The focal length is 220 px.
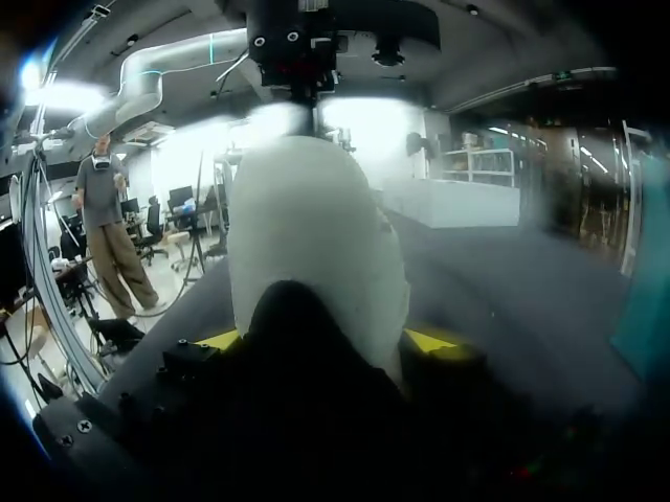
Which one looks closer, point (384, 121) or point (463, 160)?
point (463, 160)

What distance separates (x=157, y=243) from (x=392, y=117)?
5334 millimetres

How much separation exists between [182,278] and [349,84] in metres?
4.716

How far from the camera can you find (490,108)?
9.481ft

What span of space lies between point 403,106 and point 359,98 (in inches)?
40.49

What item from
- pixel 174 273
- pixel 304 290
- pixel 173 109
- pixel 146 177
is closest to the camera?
pixel 304 290

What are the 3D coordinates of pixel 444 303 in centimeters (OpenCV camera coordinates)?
(10.0, 4.3, 16.9)

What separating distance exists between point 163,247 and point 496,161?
19.603 feet

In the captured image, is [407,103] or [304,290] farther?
[407,103]

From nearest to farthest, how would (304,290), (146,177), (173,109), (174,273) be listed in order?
1. (304,290)
2. (174,273)
3. (173,109)
4. (146,177)

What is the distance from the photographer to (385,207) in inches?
28.68

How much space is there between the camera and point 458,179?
13.772ft

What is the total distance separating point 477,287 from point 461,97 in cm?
511.7

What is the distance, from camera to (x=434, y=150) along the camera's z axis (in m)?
4.304

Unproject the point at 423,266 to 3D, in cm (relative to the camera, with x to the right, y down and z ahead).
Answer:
(11.4, 1.5, 24.8)

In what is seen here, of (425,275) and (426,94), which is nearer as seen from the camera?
(425,275)

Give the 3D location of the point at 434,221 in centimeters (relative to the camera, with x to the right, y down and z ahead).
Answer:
(21.9, -6.7, 41.4)

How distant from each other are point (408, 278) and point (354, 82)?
201.19 inches

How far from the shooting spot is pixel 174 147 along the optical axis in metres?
3.572

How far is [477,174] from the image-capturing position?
321.2 centimetres

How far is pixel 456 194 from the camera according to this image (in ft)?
1.291

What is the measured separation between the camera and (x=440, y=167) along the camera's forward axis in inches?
174.27

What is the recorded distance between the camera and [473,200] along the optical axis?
397 mm
